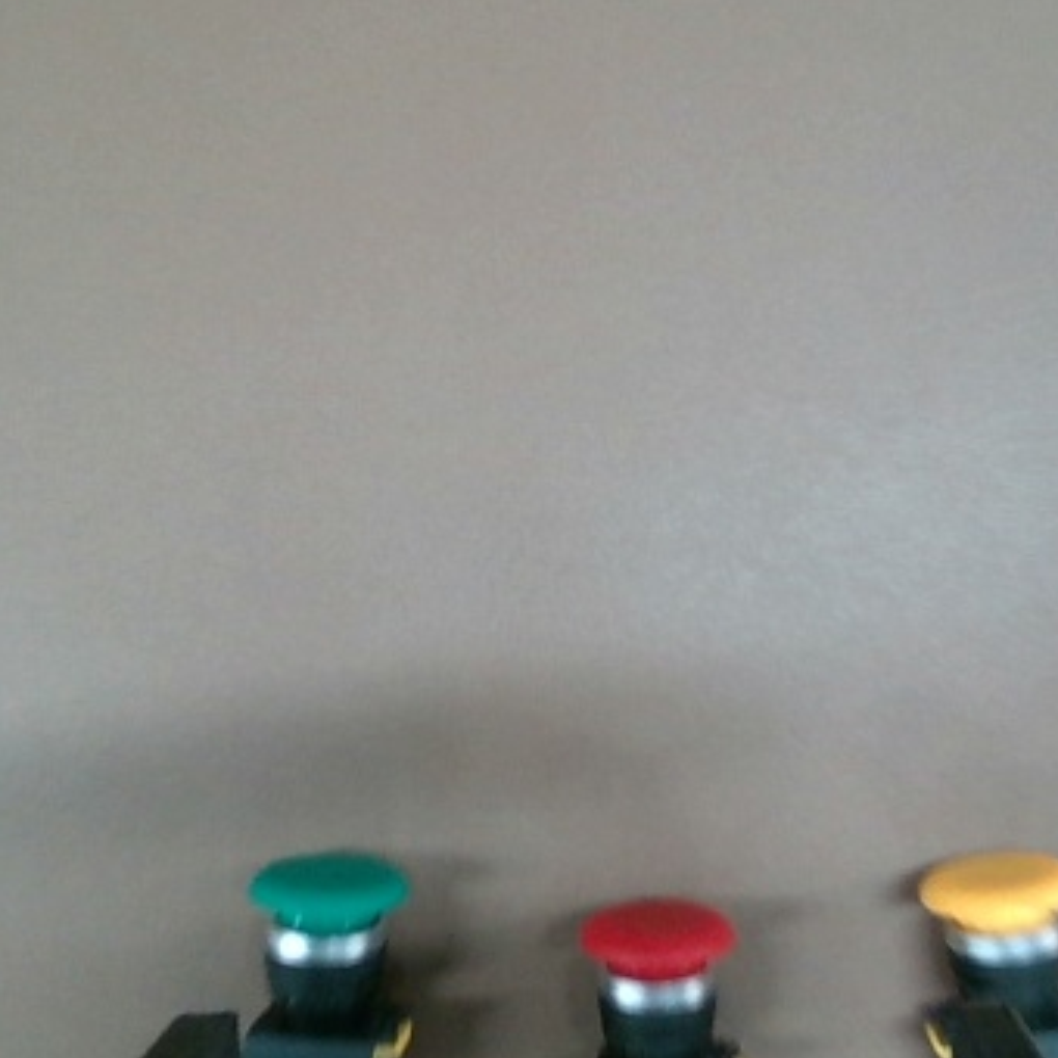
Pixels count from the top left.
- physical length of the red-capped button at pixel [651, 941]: 1.5 in.
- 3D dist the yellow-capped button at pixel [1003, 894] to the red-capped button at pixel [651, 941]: 3.4 in.
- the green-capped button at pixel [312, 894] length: 1.4 in.
